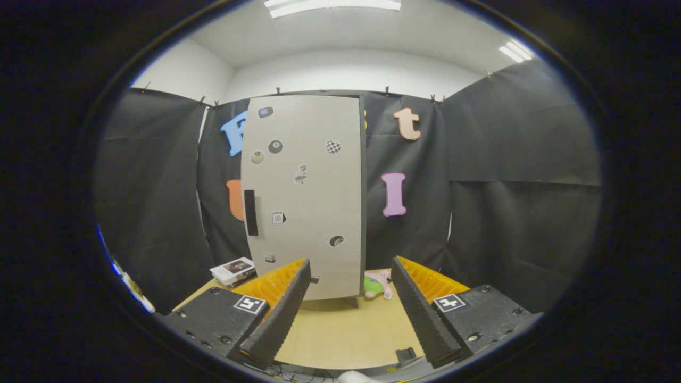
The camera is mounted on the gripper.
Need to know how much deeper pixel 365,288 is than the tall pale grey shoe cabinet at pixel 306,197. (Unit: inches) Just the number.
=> 7.7
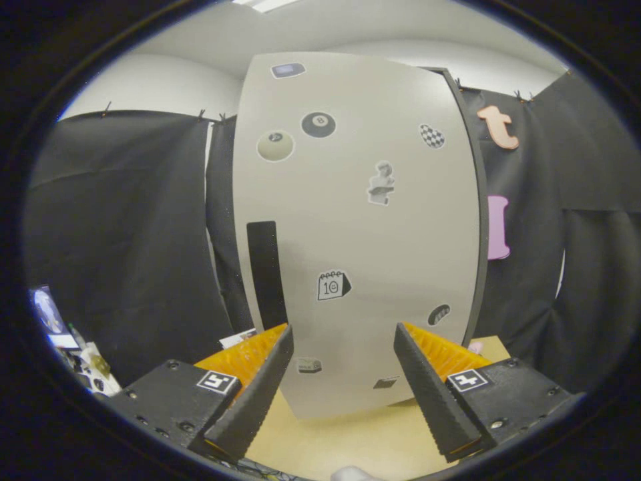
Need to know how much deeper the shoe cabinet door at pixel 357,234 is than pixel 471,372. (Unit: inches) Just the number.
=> 7.3
